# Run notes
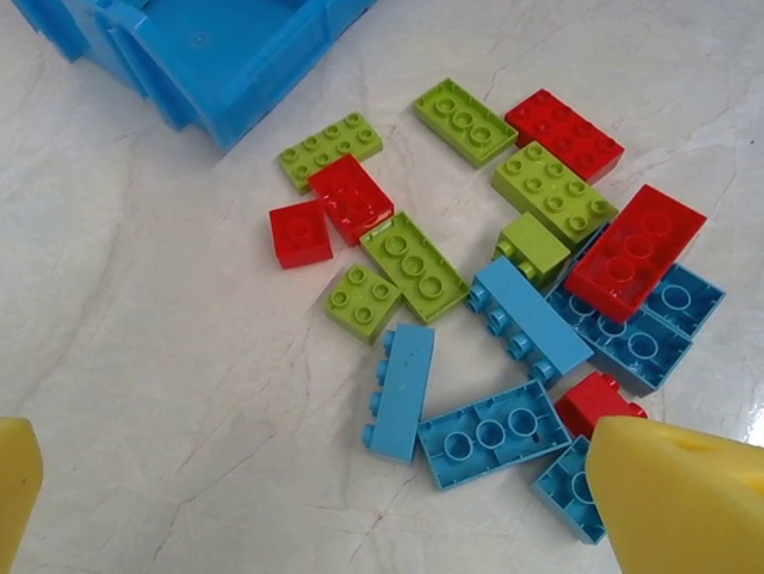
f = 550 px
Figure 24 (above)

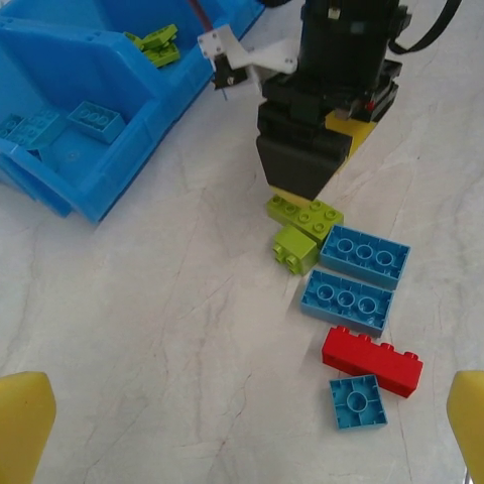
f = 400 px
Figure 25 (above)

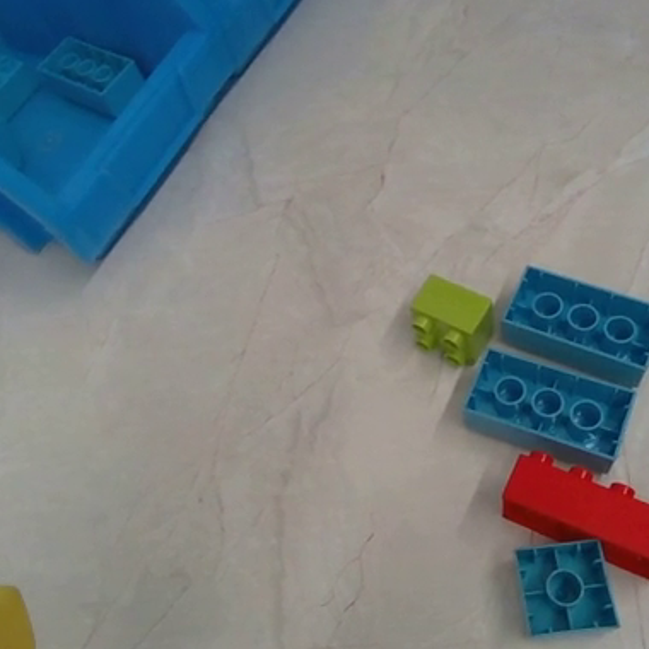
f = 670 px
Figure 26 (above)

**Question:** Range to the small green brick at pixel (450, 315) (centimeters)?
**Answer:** Somewhere near 29.1 cm.

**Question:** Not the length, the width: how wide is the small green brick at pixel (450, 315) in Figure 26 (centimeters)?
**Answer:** 3.9 cm, roughly.

